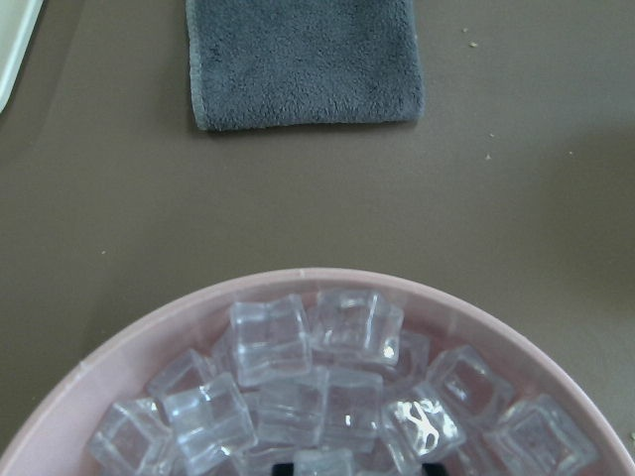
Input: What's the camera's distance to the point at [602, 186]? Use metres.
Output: Looks like 0.255 metres.
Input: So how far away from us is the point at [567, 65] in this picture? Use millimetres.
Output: The camera is 269 millimetres from the point at [567, 65].
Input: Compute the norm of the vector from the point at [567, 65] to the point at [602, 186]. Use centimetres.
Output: That's roughly 7.5 centimetres.
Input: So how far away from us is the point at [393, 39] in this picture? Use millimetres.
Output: The depth is 249 millimetres.
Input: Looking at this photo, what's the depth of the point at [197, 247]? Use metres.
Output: I'd estimate 0.240 metres.
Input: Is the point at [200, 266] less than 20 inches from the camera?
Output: yes
